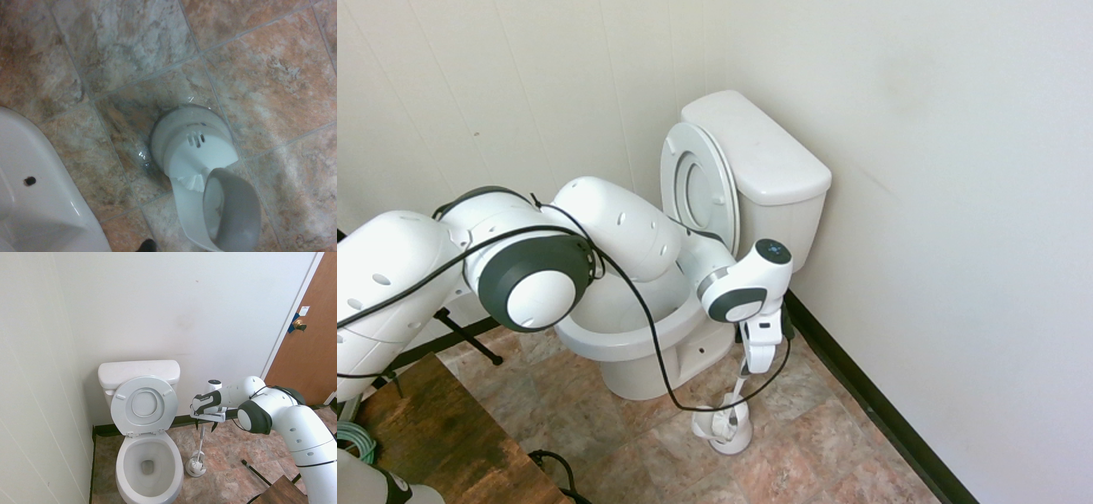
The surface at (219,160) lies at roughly 36.6 centimetres from the camera.
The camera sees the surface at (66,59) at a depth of 52.8 centimetres.
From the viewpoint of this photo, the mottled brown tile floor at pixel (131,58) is 52.9 centimetres away.
